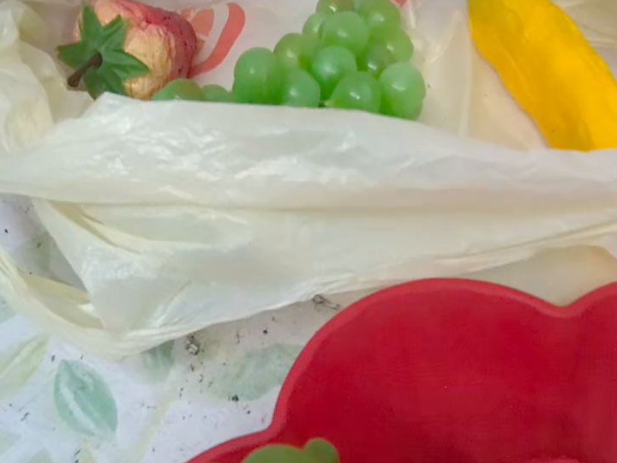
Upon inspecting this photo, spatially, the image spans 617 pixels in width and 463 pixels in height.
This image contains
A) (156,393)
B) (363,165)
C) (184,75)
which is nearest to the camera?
(363,165)

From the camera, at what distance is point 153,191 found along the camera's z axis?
163mm

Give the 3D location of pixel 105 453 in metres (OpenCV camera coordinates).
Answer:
(-0.073, 0.075, 0.194)

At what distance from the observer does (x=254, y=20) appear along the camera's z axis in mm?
330

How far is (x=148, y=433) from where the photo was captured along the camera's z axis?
198 millimetres

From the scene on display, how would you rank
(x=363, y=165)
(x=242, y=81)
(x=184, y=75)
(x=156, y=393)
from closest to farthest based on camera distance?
(x=363, y=165) → (x=156, y=393) → (x=242, y=81) → (x=184, y=75)

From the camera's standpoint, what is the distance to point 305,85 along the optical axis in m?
0.232

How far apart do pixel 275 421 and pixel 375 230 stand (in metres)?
0.059

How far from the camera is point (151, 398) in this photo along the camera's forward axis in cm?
20.5

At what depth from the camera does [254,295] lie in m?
0.172

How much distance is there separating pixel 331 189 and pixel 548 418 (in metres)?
0.092

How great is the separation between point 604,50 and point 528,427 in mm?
200

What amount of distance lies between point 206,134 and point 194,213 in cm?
2.1

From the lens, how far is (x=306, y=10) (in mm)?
334

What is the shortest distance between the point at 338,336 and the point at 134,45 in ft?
0.531

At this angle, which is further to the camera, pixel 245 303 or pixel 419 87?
pixel 419 87

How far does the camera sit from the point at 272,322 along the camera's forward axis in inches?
8.80

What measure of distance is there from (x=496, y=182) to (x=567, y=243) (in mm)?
29

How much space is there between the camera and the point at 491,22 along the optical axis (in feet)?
0.966

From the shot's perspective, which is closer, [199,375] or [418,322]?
[418,322]

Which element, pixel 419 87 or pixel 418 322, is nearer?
pixel 418 322

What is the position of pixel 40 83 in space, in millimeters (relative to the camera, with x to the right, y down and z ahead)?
(-97, -49, 204)

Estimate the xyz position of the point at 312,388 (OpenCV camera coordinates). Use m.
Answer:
(0.000, 0.042, 0.159)
